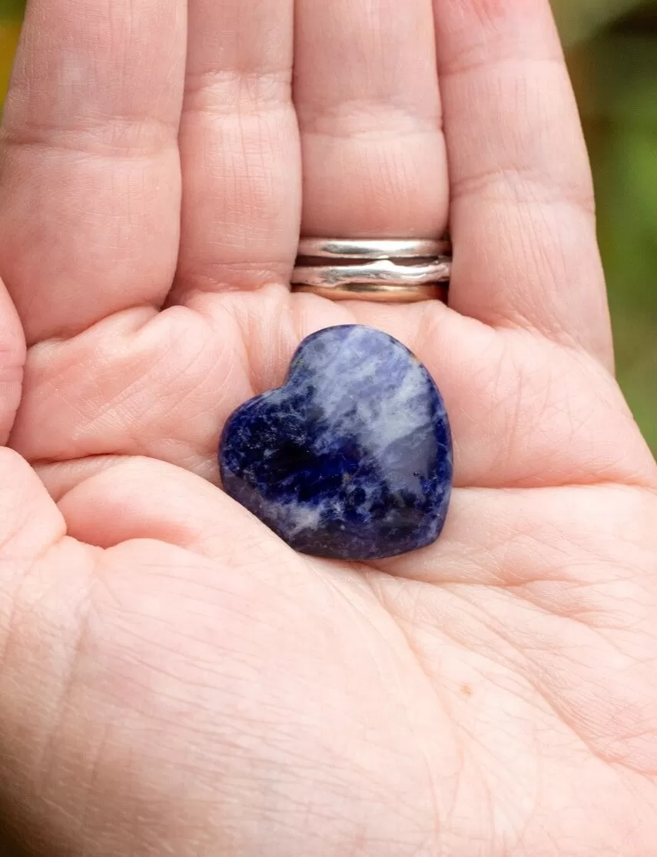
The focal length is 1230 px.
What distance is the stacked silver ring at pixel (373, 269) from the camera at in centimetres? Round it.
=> Close to 16 cm.
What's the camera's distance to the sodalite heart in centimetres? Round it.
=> 14 cm from the camera.
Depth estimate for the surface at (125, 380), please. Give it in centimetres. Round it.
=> About 14 cm.
